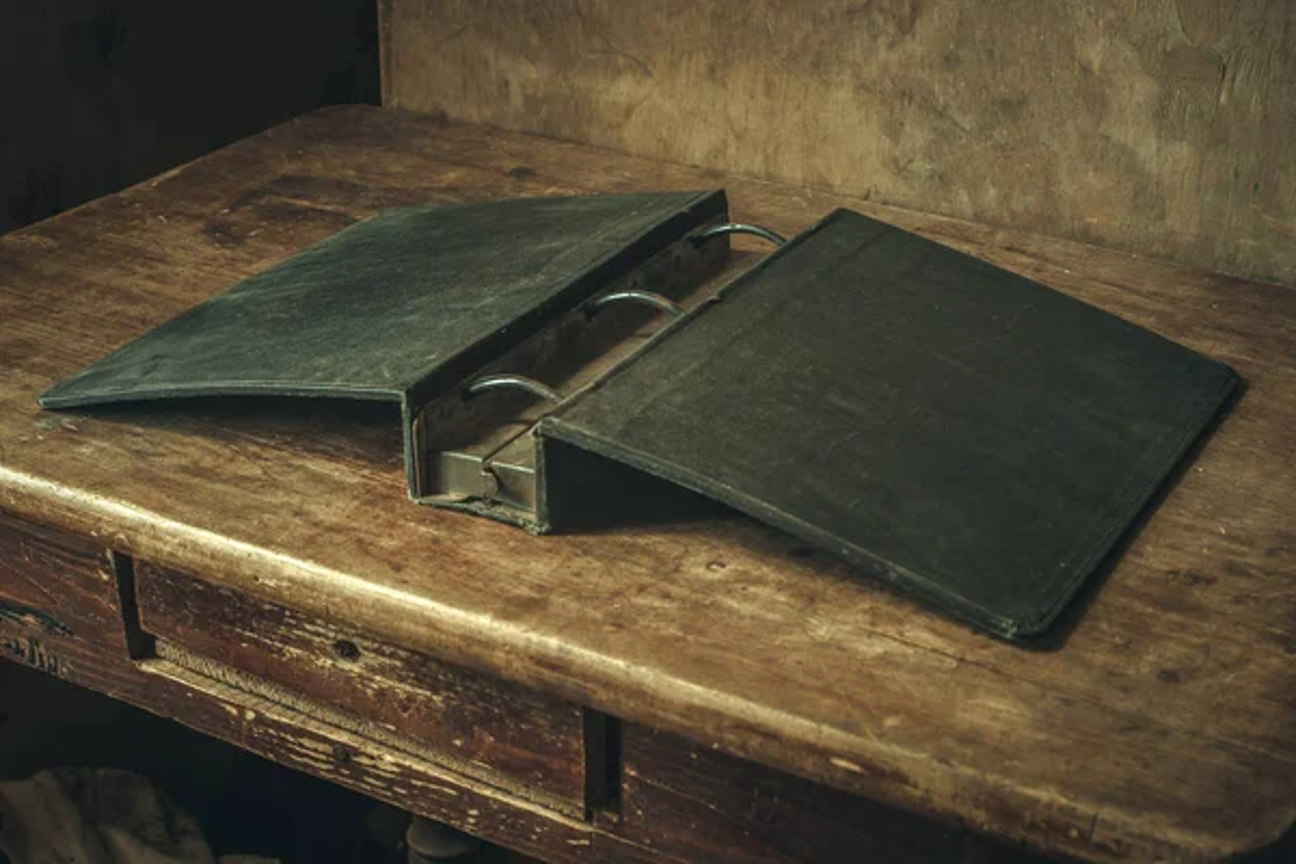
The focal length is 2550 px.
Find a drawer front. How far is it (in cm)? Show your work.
Location: (379, 687)
Endpoints: (137, 588), (582, 770)
Apparent size = sqrt((582 - 137)^2 + (770 - 588)^2) = 481 px
Real size ≈ 23.1 cm
Depth = focal length * real size / apparent size = 2550 * 23.1 / 481 = 122.5 cm
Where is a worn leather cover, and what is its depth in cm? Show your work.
Location: (908, 417)
Endpoints: (545, 417), (1180, 456)
Apparent size = sqrt((1180 - 545)^2 + (456 - 417)^2) = 636 px
Real size ≈ 30.4 cm
Depth = focal length * real size / apparent size = 2550 * 30.4 / 636 = 121.9 cm
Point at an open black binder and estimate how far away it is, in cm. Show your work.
Location: (724, 392)
Endpoints: (50, 392), (1182, 452)
Apparent size = sqrt((1182 - 50)^2 + (452 - 392)^2) = 1134 px
Real size ≈ 55.8 cm
Depth = focal length * real size / apparent size = 2550 * 55.8 / 1134 = 125.5 cm
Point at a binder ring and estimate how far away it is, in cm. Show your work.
Location: (510, 385)
Endpoints: (465, 387), (560, 394)
Apparent size = sqrt((560 - 465)^2 + (394 - 387)^2) = 95 px
Real size ≈ 4.6 cm
Depth = focal length * real size / apparent size = 2550 * 4.6 / 95 = 123.5 cm
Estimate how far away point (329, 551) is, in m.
1.186
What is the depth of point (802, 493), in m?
1.148
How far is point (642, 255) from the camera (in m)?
1.380
